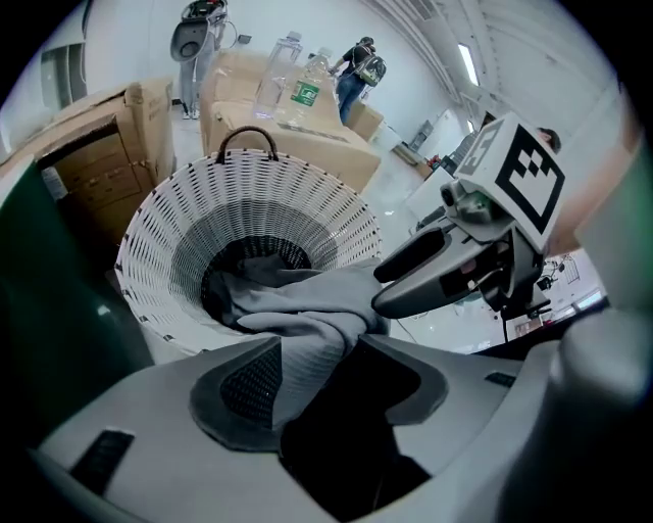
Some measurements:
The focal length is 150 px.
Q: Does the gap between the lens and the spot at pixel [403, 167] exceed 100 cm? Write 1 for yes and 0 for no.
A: 1
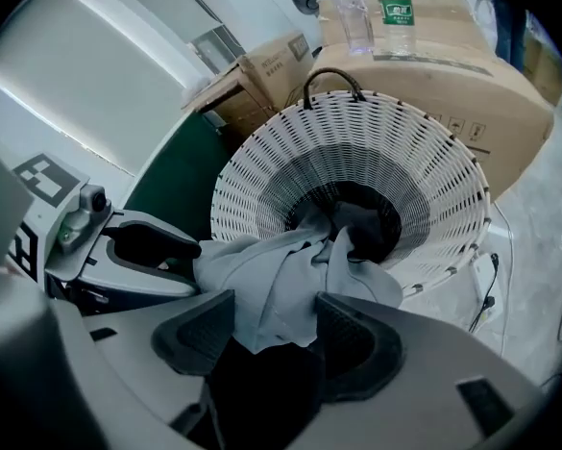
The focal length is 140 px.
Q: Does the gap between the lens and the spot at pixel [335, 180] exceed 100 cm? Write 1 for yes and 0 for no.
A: 0
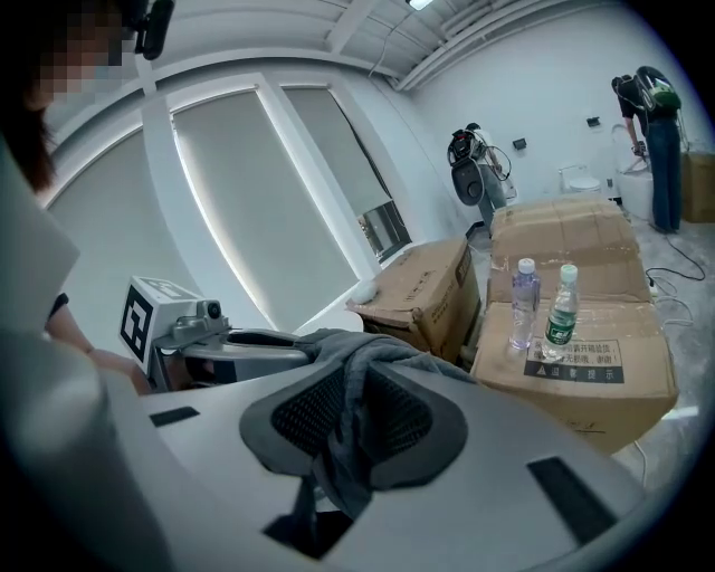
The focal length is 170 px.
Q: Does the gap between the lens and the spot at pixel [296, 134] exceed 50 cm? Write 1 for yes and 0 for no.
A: 1
